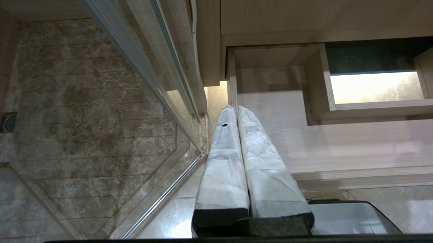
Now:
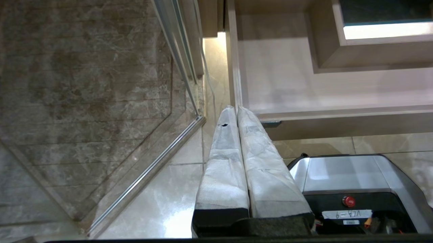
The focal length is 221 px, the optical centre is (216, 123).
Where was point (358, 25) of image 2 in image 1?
[348, 75]
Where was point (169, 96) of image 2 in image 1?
[174, 132]
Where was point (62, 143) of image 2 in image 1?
[75, 177]
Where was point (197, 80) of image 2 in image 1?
[200, 118]
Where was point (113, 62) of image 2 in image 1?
[121, 99]
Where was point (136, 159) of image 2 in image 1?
[144, 193]
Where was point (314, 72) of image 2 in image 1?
[308, 124]
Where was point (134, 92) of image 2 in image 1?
[141, 128]
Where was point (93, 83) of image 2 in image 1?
[103, 120]
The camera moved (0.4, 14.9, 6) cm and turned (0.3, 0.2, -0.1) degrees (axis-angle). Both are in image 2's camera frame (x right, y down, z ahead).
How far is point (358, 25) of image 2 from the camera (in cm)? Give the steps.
In image 1: (348, 75)
Lens distortion: small
Without the rotation = (348, 75) rotated by (-0.3, -0.2, 0.1) degrees = (347, 77)
Shift in y = 77 − 25 = 52 px
Pixels from centre = 77 − 123 = -46 px
Depth = (focal length × move down − pixels from centre × move ahead) / shift = (221 × 14.9 − (-46) × 6) / 52 = (3292.9 − (-276)) / 52 = 3568.9 / 52 = 68.6 cm
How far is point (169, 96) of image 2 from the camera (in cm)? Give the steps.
In image 1: (174, 132)
Lens distortion: small
Without the rotation = (174, 132) rotated by (-0.3, -0.2, 0.1) degrees = (173, 133)
Shift in y = 133 − 96 = 37 px
Pixels from centre = 133 − 123 = 10 px
Depth = (focal length × move down − pixels from centre × move ahead) / shift = (221 × 14.9 − 10 × 6) / 37 = (3292.9 − 60) / 37 = 3232.9 / 37 = 87.4 cm
